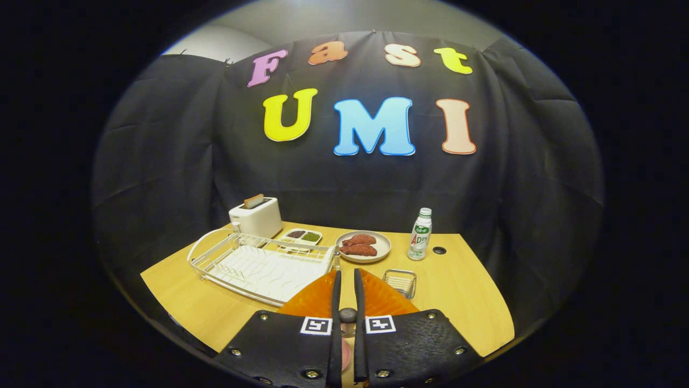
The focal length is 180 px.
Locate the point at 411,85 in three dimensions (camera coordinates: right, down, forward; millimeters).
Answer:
(276, -588, 582)

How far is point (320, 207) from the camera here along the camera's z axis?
0.818 m

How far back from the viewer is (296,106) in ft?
2.325

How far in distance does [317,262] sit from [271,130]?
73.3 cm

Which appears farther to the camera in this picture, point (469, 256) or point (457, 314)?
point (469, 256)

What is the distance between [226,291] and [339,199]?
24.46 inches

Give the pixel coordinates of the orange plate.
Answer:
[377, 299]

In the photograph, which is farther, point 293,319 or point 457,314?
point 457,314

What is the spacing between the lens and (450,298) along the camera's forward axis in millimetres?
332

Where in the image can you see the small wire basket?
(400, 281)

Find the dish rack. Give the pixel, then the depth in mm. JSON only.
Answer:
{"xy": [258, 267], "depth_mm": 463}

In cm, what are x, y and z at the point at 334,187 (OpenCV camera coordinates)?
(-6.6, -7.0, 78.0)

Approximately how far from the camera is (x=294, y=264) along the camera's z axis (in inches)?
19.41

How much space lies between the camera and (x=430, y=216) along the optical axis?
1.601 ft

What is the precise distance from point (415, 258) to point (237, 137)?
110.8 cm

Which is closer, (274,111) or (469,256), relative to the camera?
(469,256)

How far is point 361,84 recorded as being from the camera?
2.056ft

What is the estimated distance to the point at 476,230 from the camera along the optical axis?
699mm

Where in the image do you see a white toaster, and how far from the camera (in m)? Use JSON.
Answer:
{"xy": [255, 216], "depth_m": 0.572}

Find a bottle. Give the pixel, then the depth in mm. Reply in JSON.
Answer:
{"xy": [420, 235], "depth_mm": 500}

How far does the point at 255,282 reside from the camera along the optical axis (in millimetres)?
392

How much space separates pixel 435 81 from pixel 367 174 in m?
0.622
